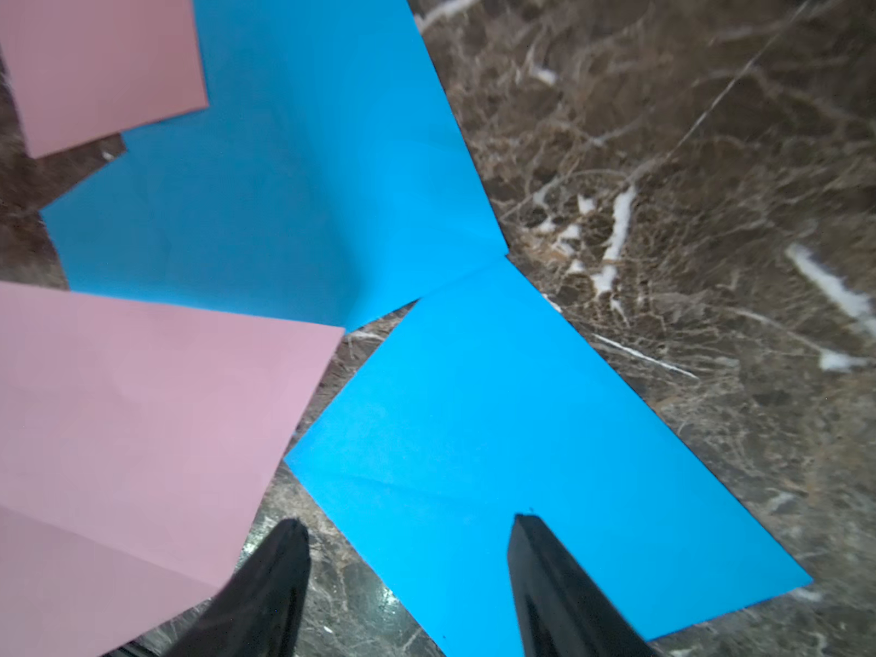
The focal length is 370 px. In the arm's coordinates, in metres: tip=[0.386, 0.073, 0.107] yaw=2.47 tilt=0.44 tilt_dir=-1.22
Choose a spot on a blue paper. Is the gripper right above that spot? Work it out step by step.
Blue paper: pixel (485, 420)
Where the gripper would land: (483, 388)
Gap right in the image ≈ 0.002 m
Gap up in the image ≈ -0.017 m
Image right, in the arm's axes = (cos(yaw), sin(yaw)) = (cos(2.47), sin(2.47)) = (-0.783, 0.622)
Image up, in the arm's axes = (-sin(yaw), cos(yaw)) = (-0.622, -0.783)
Move = gap right * image right + gap up * image up = 0.002 * (-0.783, 0.622) + (-0.017) * (-0.622, -0.783) = (0.009, 0.015) m
New position = tip + move = (0.386, 0.073) + (0.009, 0.015) = (0.395, 0.088) m
Distance to move = sqrt(0.009^2 + 0.015^2) = 0.017 m
Lined up (within 0.02 m)? 0.017 < 0.02, so yes
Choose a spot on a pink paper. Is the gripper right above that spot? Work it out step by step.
Pink paper: pixel (102, 60)
Where the gripper would land: (483, 388)
Gap right in the image ≈ -0.246 m
Gap up in the image ≈ 0.167 m
Image right, in the arm's axes = (cos(yaw), sin(yaw)) = (cos(2.47), sin(2.47)) = (-0.783, 0.622)
Image up, in the arm's axes = (-sin(yaw), cos(yaw)) = (-0.622, -0.783)
Move = gap right * image right + gap up * image up = -0.246 * (-0.783, 0.622) + 0.167 * (-0.622, -0.783) = (0.089, -0.284) m
New position = tip + move = (0.386, 0.073) + (0.089, -0.284) = (0.475, -0.211) m
Distance to move = sqrt(0.089^2 + (-0.284)^2) = 0.298 m
Lined up (within 0.02 m)? 0.298 >= 0.02, so no
